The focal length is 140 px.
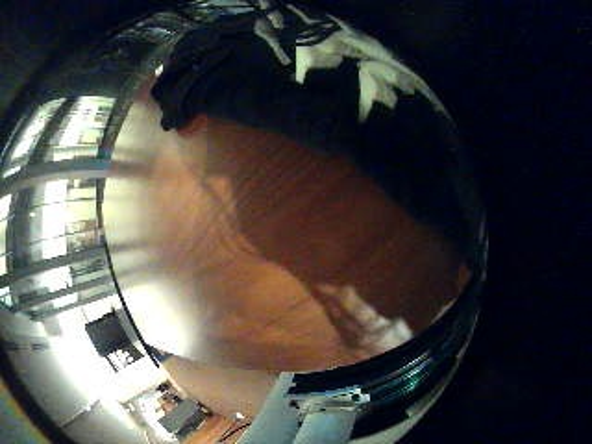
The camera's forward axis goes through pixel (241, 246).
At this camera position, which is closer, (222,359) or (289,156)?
(289,156)

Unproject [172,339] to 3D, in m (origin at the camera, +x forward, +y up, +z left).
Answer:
(0.190, -0.157, 0.114)

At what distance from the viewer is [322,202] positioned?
60 mm

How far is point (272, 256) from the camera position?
7.9 cm

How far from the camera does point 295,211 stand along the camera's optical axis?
6.8 cm

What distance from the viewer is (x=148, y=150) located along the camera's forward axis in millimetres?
140

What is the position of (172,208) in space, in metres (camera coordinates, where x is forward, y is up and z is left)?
(0.122, 0.037, 0.065)

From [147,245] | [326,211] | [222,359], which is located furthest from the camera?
[147,245]

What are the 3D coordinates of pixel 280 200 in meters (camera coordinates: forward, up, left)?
(0.071, 0.025, -0.021)

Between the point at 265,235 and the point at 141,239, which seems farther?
the point at 141,239

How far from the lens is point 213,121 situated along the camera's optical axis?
0.272ft

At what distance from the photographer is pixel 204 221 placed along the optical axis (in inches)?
4.03

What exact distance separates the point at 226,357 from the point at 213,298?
7.5 cm

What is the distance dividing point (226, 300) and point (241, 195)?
0.079 m

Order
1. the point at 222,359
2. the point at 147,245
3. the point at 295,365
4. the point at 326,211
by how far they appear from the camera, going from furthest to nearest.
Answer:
the point at 147,245
the point at 222,359
the point at 295,365
the point at 326,211

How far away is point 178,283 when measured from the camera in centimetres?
13.9

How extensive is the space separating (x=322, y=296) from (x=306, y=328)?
0.082ft

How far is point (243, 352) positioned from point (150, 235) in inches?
6.63

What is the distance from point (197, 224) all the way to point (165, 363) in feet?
6.638

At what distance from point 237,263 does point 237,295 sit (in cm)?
2.4

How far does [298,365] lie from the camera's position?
7.9 centimetres

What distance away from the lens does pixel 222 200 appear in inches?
3.56

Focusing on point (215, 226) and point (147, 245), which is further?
point (147, 245)
